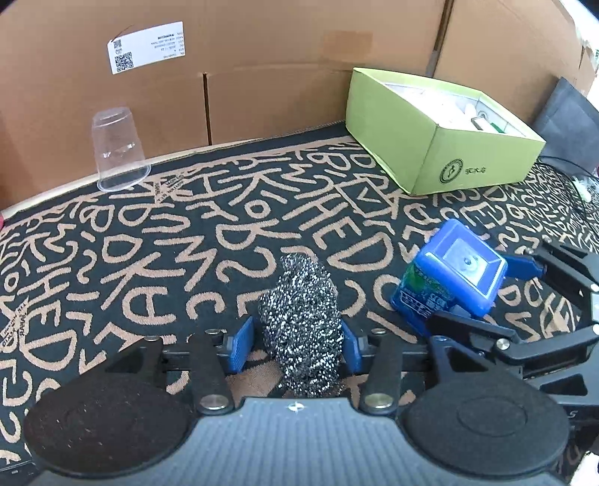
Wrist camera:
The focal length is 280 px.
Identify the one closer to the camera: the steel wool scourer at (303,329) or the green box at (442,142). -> steel wool scourer
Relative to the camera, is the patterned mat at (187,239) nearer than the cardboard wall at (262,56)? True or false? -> True
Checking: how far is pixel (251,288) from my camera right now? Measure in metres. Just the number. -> 0.183
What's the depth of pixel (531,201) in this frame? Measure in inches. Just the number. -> 12.2
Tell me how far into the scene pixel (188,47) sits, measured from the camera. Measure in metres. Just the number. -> 0.211
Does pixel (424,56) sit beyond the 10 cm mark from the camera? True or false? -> True
